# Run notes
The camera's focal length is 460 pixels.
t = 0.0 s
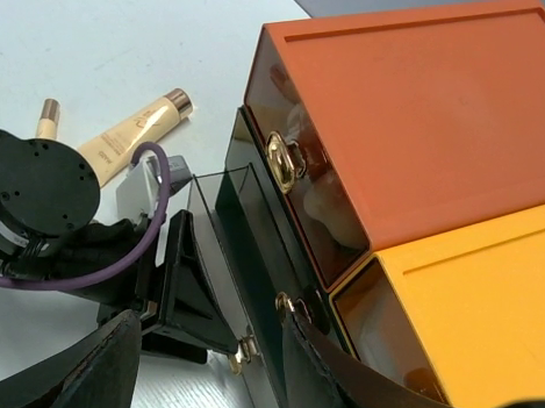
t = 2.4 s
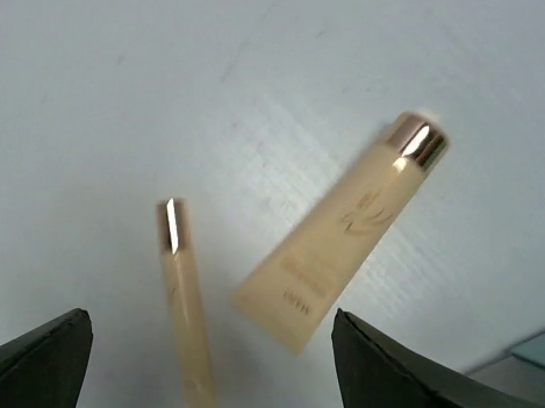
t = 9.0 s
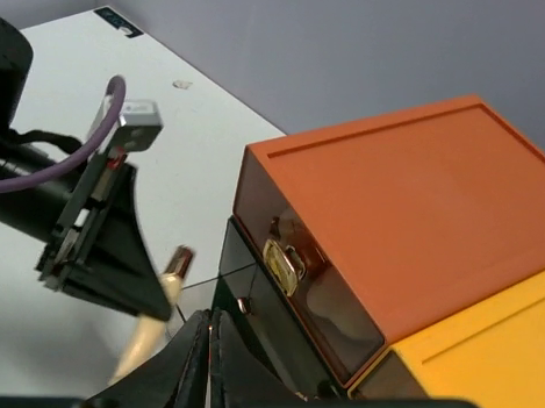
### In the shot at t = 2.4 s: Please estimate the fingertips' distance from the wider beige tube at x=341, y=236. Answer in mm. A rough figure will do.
123

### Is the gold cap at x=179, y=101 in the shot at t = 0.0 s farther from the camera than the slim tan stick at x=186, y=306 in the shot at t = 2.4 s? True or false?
true

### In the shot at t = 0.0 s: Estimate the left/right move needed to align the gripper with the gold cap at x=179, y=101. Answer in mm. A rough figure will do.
54 left

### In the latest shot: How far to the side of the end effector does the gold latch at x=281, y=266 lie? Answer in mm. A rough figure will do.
40 right

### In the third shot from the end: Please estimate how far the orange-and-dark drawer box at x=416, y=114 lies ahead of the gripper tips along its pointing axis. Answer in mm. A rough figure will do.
171

